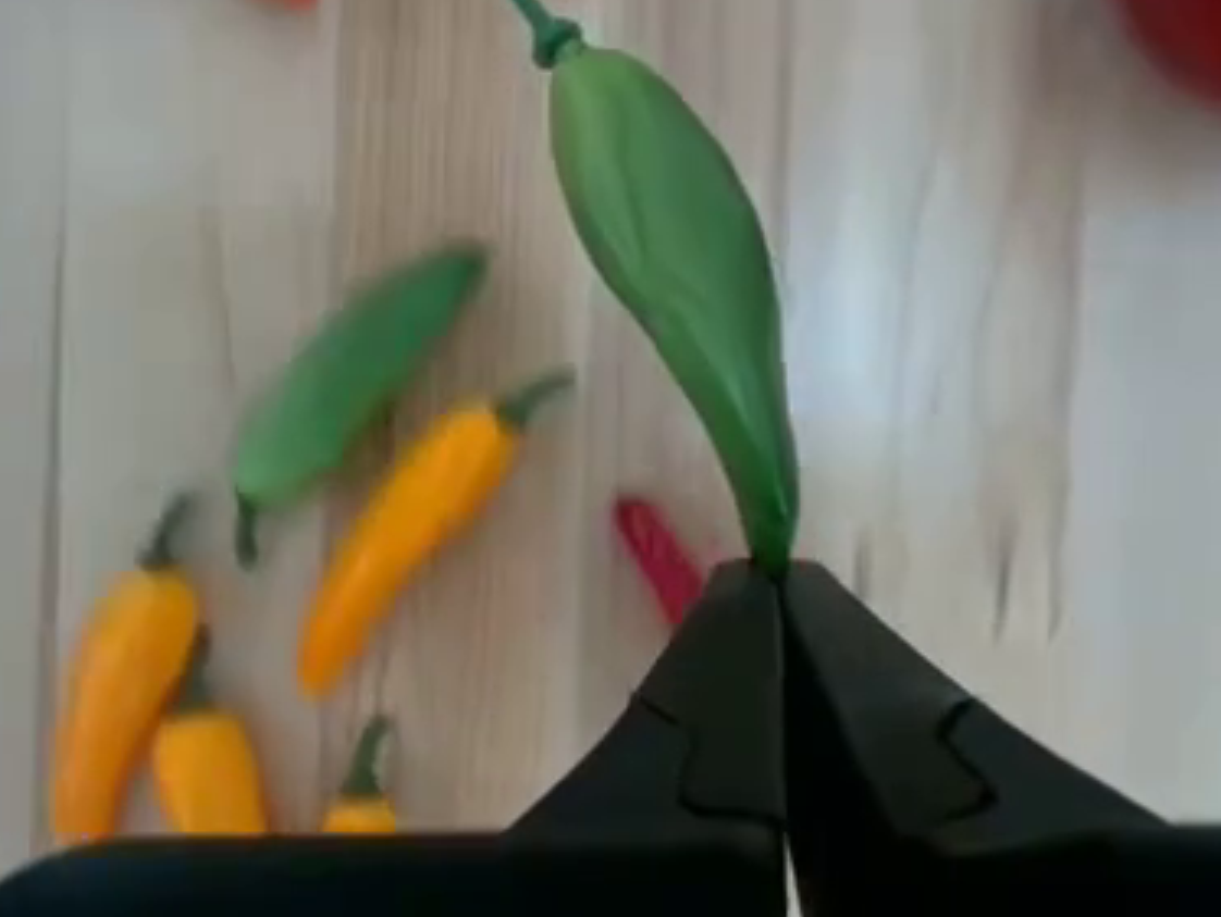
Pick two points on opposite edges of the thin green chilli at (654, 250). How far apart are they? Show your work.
Real span: about 1.8 cm
Edges: (601, 277), (750, 203)
Span in pixels = sqrt((750 - 601)^2 + (277 - 203)^2) = 166 px
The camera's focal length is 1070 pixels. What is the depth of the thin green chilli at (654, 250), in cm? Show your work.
Depth = focal length * real span / span in pixels = 1070 * 1.8 / 166 = 11.6 cm
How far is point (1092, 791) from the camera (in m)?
0.063
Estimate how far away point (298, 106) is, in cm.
17.7
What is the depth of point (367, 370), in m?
0.170
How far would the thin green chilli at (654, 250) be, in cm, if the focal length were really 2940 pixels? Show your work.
Depth = focal length * real span / span in pixels = 2940 * 1.8 / 166 = 31.9 cm
